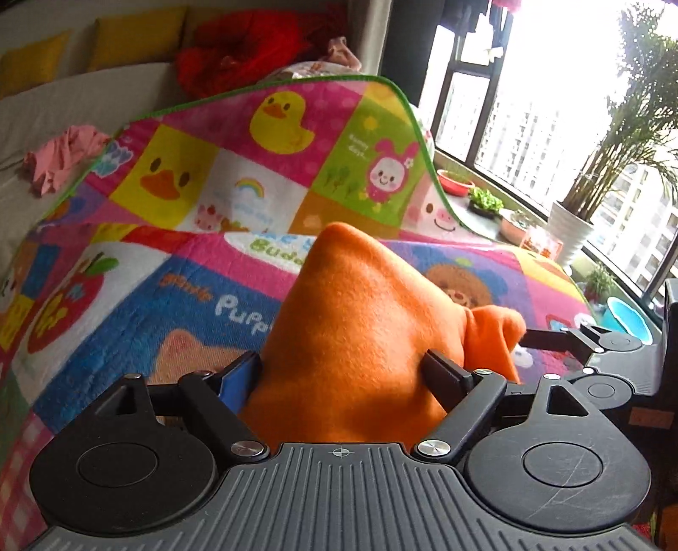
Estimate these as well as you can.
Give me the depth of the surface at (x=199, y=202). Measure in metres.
~0.526 m

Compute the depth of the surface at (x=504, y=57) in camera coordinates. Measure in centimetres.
~194.6 cm

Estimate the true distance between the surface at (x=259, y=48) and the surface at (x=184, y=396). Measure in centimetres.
~95.6 cm

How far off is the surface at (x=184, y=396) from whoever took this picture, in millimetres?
~79 mm

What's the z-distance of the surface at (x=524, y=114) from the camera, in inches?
~79.8 in

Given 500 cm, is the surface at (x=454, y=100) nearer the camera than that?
Yes

